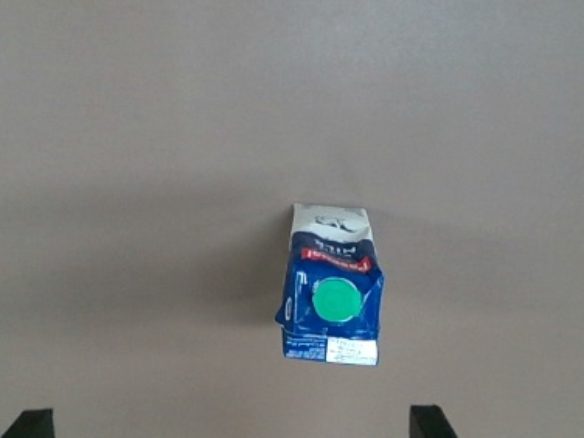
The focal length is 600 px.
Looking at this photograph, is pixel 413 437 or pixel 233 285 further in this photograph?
pixel 233 285

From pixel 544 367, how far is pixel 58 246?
1.778 feet

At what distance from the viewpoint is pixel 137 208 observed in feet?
2.062

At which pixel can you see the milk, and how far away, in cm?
(334, 297), 43.8 cm

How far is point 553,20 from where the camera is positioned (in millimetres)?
589

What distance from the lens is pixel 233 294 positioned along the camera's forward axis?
648mm

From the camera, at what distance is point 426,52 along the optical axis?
1.951ft

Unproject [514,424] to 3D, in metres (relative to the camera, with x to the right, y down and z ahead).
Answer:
(0.247, 0.228, 0.680)

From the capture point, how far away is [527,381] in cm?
66.9

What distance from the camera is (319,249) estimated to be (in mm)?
485

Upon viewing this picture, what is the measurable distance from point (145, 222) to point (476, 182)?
347mm

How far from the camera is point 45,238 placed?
25.01 inches

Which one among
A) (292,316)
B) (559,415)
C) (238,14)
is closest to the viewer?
(292,316)

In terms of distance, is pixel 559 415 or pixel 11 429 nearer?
pixel 11 429

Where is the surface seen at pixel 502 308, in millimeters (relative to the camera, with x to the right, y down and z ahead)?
(224, 95, 651)

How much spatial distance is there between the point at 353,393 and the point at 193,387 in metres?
0.177

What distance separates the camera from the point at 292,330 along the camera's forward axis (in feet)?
1.463

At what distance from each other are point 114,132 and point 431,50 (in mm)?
331
